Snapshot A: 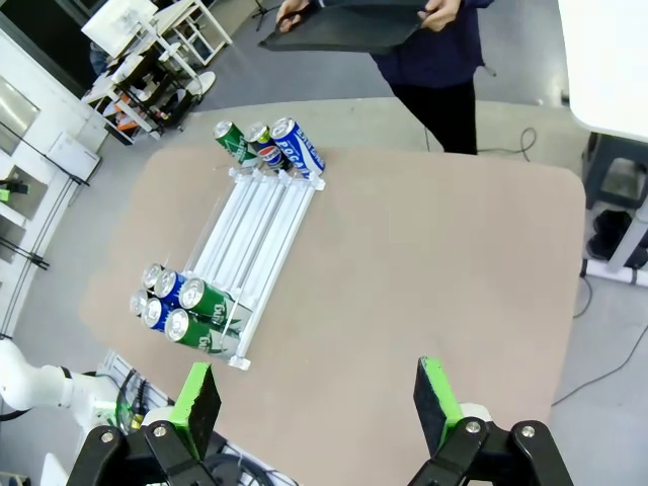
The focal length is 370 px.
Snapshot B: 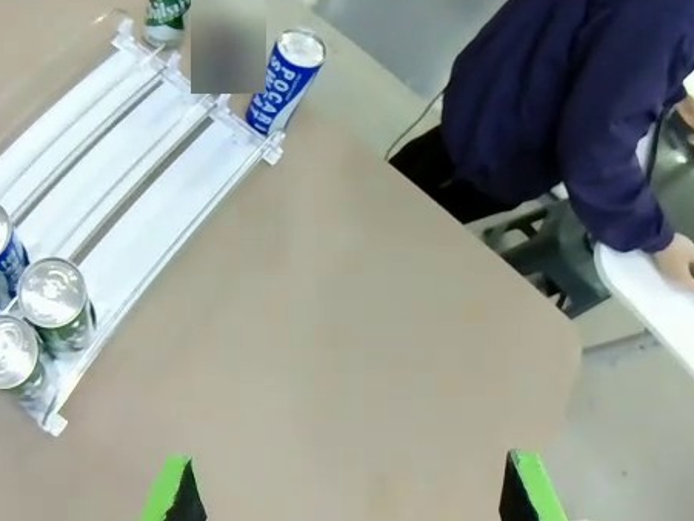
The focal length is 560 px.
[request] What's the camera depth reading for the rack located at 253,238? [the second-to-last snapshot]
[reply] approx. 28.3 inches
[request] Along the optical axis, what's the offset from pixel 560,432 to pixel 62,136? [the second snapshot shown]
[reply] approx. -48.4 inches
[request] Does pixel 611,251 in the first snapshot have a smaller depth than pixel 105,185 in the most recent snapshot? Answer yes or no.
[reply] no
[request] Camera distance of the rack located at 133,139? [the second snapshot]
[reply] approx. 21.9 inches
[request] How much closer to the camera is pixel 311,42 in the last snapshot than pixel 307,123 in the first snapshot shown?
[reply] 65.9 inches
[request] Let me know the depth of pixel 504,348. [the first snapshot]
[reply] approx. 17.5 inches
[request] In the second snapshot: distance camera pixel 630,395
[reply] approx. 76.4 inches
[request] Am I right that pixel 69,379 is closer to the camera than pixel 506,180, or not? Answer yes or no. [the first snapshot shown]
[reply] no
